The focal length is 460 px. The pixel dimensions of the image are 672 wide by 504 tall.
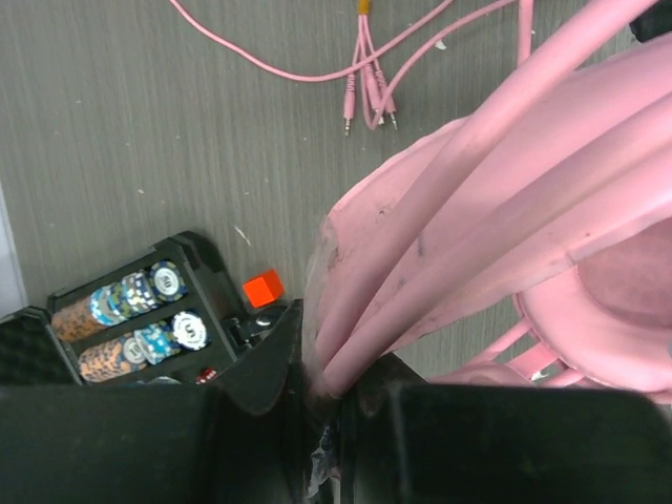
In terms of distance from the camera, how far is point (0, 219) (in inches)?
21.87

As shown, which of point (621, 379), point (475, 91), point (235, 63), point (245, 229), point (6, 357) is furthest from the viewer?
point (6, 357)

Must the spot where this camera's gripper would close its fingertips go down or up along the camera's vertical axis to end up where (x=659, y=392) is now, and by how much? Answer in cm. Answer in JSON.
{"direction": "down", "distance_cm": 3.3}

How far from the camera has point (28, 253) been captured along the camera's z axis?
550mm

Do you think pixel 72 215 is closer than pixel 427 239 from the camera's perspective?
No

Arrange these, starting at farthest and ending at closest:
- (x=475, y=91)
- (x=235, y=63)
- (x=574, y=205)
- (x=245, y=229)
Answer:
1. (x=245, y=229)
2. (x=235, y=63)
3. (x=475, y=91)
4. (x=574, y=205)

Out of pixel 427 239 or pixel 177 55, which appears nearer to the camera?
pixel 427 239

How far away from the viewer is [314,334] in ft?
0.312

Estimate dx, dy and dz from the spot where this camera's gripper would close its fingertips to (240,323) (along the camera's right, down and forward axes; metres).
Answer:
(-0.084, 0.048, 0.272)

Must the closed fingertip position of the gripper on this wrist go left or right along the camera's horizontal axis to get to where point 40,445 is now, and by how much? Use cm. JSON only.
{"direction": "left", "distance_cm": 1.6}

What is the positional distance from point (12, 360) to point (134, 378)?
14.7cm

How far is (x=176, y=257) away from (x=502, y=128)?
0.377 metres

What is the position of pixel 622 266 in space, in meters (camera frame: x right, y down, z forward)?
(0.112, 0.006, 0.178)

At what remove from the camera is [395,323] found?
0.083m

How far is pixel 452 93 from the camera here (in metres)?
0.346

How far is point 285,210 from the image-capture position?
0.419m

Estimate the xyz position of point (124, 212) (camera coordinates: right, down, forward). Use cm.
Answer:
(-22.7, -4.2, 48.2)

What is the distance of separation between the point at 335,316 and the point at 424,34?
0.312 m

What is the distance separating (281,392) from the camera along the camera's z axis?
76mm

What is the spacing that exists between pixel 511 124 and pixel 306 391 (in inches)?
2.55

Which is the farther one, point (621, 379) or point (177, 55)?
point (177, 55)

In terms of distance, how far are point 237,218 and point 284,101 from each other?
11.9 centimetres

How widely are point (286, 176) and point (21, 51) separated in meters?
0.325

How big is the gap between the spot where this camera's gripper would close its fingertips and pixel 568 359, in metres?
0.105

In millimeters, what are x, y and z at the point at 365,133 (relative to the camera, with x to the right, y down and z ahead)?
(25, -97, 375)

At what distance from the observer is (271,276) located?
433 mm

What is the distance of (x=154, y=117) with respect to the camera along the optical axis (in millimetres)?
437
